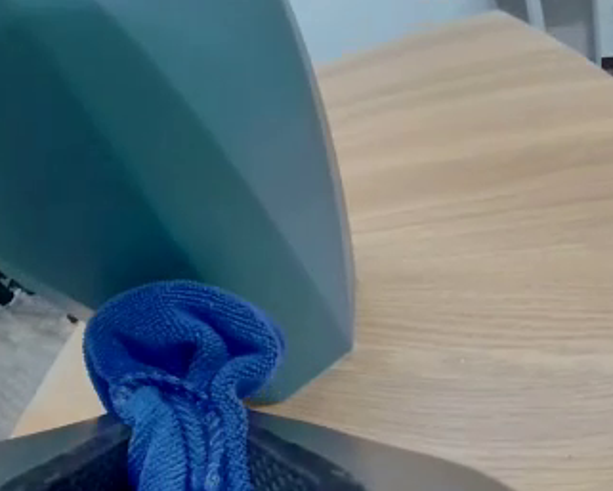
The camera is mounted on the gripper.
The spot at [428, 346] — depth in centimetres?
21.6 cm
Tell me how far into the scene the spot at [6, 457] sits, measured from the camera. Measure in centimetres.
3.4 cm
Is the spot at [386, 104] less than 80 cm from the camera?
Yes
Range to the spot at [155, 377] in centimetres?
7.5 cm
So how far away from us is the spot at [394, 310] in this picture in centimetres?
24.0 cm
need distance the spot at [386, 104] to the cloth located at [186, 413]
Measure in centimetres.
50.8 cm
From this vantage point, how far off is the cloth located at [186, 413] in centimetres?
7.2 cm
